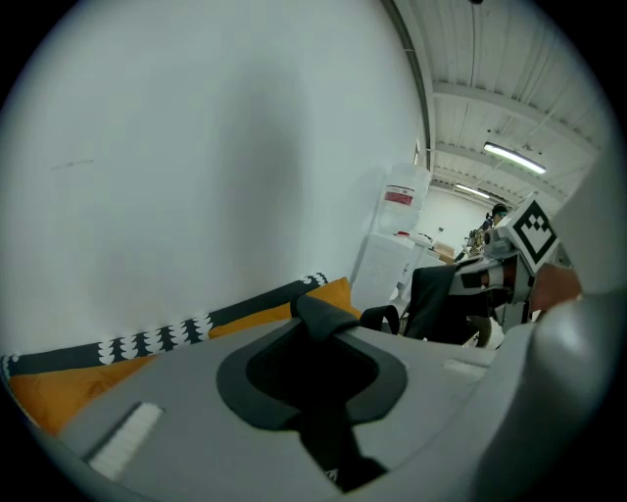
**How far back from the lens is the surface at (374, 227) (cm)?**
102.6 centimeters

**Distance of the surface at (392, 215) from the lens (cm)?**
86.5 centimeters

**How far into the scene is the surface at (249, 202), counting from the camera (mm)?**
339 millimeters

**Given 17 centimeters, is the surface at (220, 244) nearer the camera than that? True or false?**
False

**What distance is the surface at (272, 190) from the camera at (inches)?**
14.8 inches

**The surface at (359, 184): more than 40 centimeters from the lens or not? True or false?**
True

